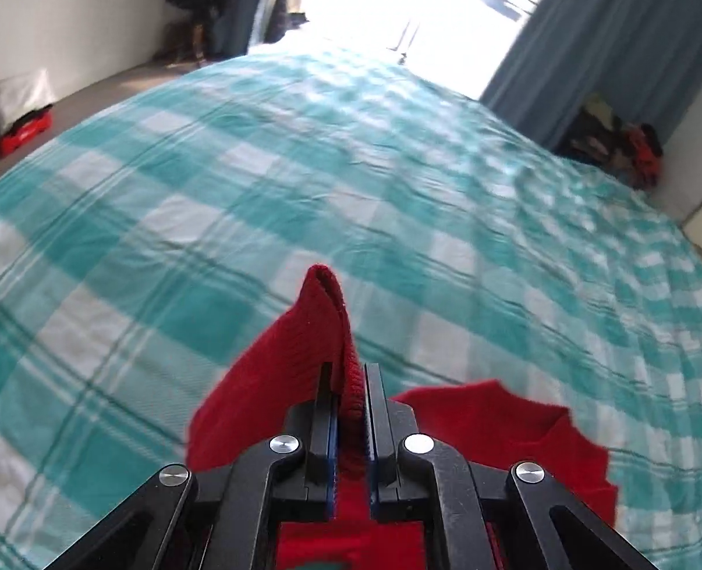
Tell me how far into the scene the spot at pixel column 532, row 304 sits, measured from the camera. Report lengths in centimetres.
53.6

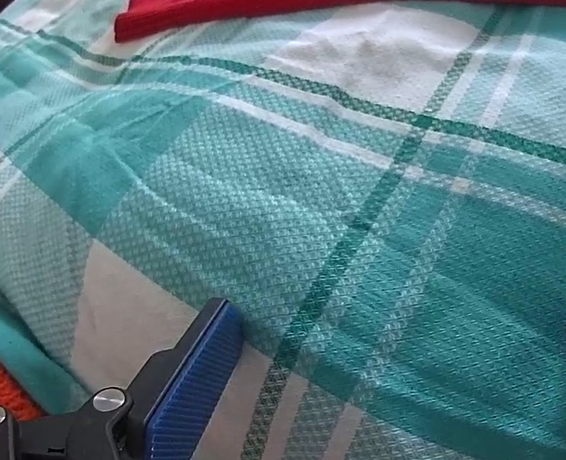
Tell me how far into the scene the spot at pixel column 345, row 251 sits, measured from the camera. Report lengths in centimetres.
13.1

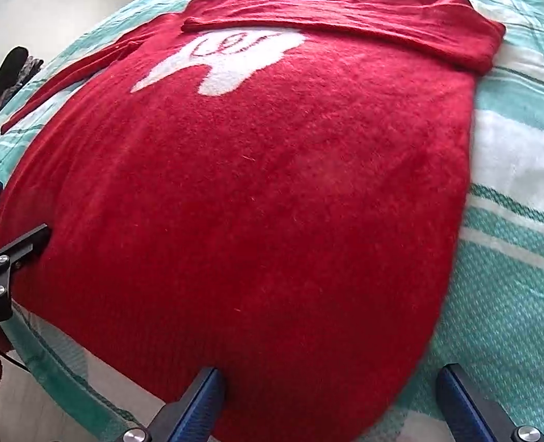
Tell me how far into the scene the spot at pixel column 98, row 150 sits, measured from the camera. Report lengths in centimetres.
18.4

